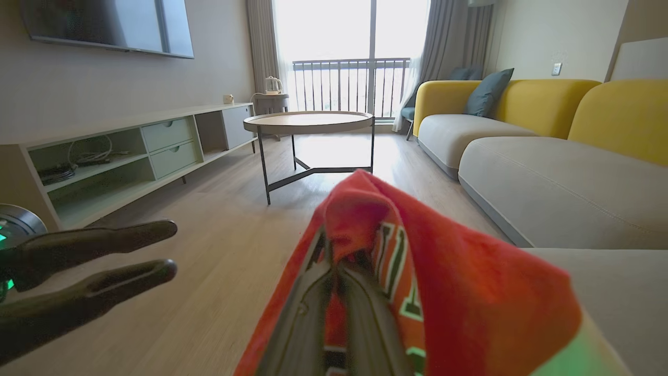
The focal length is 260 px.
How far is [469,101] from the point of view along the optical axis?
2.375 meters

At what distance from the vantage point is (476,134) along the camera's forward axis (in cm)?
156.7

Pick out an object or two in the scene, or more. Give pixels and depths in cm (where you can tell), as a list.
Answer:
- blue cushion (488, 91): 213.0 cm
- round table (308, 121)
- low cabinet (131, 152): 135.7 cm

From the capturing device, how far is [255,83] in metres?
3.371

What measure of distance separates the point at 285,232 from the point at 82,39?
139.3cm

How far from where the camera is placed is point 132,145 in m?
1.347

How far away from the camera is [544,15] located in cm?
198.9

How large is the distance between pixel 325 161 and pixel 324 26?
2.028m

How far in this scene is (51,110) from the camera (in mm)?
1156

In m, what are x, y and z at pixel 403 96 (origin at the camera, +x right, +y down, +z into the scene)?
(0.939, -1.210, 3.452)

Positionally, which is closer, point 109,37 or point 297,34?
point 109,37

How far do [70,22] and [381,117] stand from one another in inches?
123.61

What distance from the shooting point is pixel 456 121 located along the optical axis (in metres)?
1.940

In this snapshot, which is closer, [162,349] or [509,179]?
[162,349]

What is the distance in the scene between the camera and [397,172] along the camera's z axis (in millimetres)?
1957

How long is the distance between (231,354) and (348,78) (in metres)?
3.391

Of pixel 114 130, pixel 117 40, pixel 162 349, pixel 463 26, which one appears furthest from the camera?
pixel 463 26

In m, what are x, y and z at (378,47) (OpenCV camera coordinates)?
(0.572, -1.773, 3.262)
